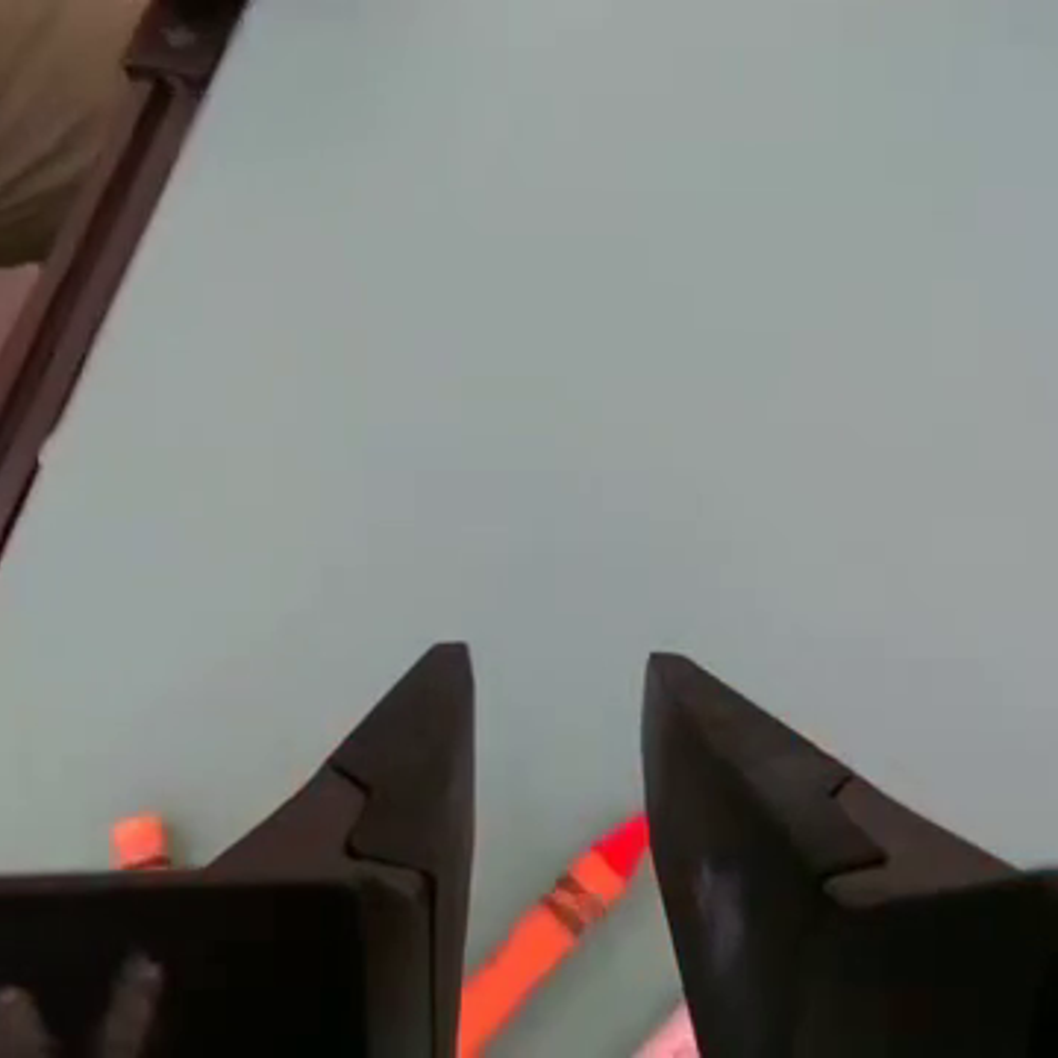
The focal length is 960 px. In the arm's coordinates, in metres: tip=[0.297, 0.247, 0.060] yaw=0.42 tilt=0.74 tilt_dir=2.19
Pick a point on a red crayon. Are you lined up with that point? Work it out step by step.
Red crayon: at (565, 894)
Spot straight below the gripper: (596, 762)
Gap right in the picture ≈ -0.006 m
Gap up in the picture ≈ -0.020 m
Picture right, in the arm's axes = (cos(yaw), sin(yaw)) = (cos(0.42), sin(0.42)) = (0.913, 0.408)
Picture up, in the arm's axes = (-sin(yaw), cos(yaw)) = (-0.408, 0.913)
Move = gap right * picture right + gap up * picture up = -0.006 * (0.913, 0.408) + (-0.020) * (-0.408, 0.913) = (0.003, -0.021) m
Goal = tip + move = (0.297, 0.247) + (0.003, -0.021) = (0.300, 0.226) m
Distance to move = sqrt(0.003^2 + (-0.021)^2) = 0.021 m
Lined up (within 0.02 m)? 0.021 >= 0.02, so no
